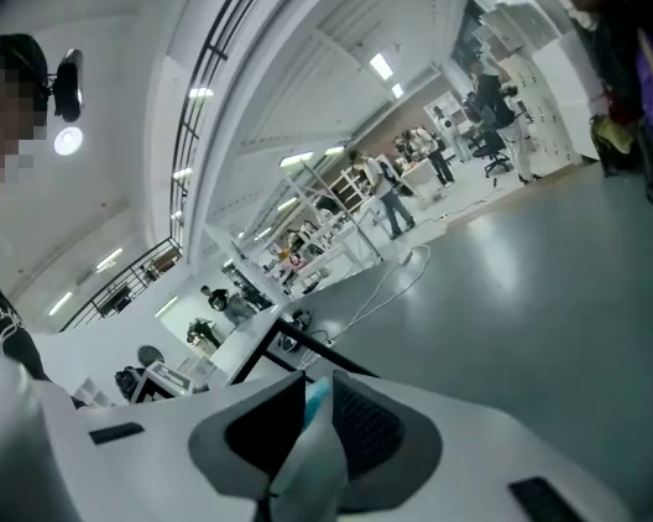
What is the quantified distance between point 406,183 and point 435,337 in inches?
126.36

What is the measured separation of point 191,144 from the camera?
8.024 feet

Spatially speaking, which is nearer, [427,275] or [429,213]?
[427,275]

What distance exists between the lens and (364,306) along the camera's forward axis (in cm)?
167.8

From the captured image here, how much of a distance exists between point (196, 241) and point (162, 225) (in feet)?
12.282

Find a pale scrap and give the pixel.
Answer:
[312,462]

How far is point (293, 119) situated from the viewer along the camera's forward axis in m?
2.974

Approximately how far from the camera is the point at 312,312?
2467 millimetres

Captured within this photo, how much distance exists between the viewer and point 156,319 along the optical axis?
2.714 meters

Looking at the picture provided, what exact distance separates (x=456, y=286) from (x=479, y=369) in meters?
0.593

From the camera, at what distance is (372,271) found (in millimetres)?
2148

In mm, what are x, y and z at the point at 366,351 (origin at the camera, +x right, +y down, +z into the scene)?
(279, 616, 1175)

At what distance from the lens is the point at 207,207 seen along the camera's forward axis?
2.880m

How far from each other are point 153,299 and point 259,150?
4528mm

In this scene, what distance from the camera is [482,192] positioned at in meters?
2.265

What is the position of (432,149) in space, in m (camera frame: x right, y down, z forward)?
(2.088, -2.260, 3.225)

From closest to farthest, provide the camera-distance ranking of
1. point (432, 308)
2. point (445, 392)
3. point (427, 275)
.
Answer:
point (445, 392) < point (432, 308) < point (427, 275)

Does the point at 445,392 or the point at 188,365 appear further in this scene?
the point at 188,365
